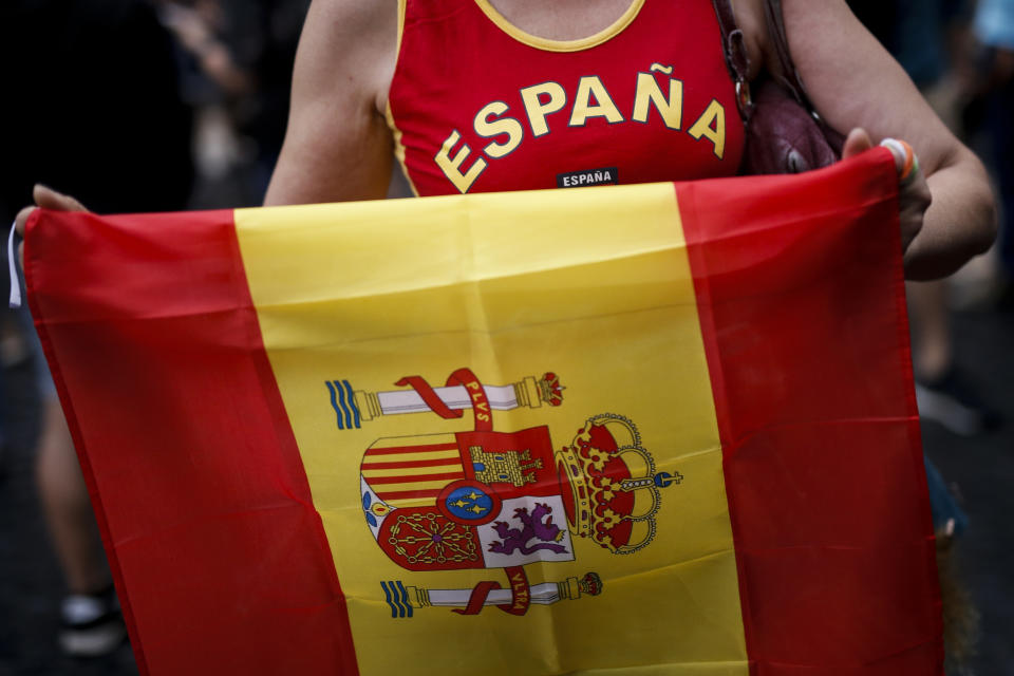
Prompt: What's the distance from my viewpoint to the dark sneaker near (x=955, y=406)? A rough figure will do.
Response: Approx. 314 cm.

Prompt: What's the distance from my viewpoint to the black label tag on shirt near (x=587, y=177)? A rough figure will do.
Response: Approx. 147 cm.

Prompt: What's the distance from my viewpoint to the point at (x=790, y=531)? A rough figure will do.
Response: Approx. 142 cm.

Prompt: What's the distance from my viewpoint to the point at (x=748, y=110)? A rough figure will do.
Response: Approx. 151 cm.

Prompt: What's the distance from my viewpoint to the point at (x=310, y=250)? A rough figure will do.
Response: Approx. 138 cm.

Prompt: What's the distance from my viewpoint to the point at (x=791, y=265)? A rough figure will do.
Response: Approx. 136 cm.

